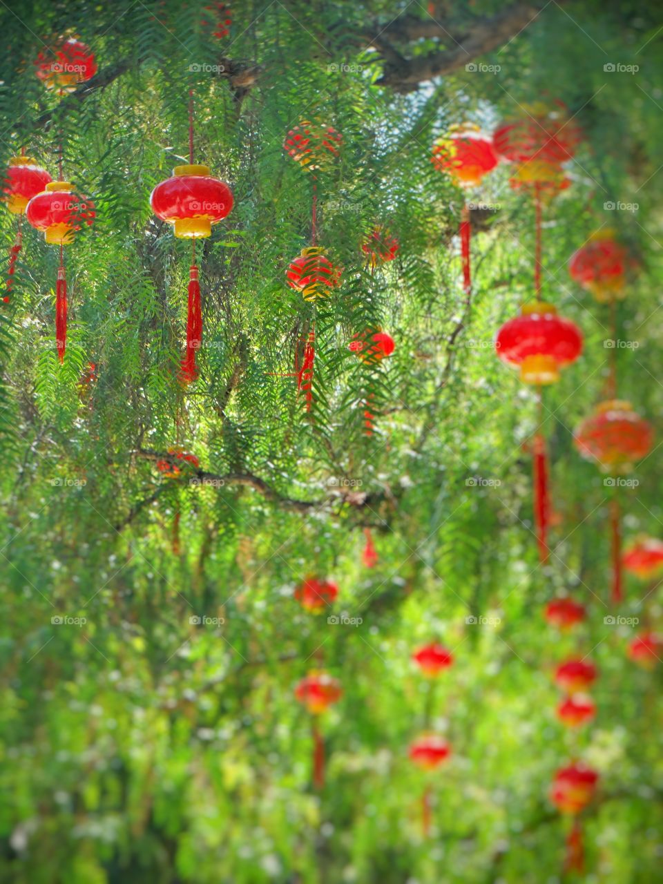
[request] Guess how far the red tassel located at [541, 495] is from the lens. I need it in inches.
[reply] 169.2 in
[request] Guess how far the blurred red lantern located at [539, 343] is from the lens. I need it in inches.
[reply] 167.2 in
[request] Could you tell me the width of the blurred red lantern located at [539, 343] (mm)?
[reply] 240 mm
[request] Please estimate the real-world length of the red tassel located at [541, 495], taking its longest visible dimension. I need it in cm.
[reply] 36.1 cm
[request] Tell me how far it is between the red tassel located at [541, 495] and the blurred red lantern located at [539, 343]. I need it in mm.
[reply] 424 mm
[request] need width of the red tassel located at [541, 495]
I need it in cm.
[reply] 4.2 cm
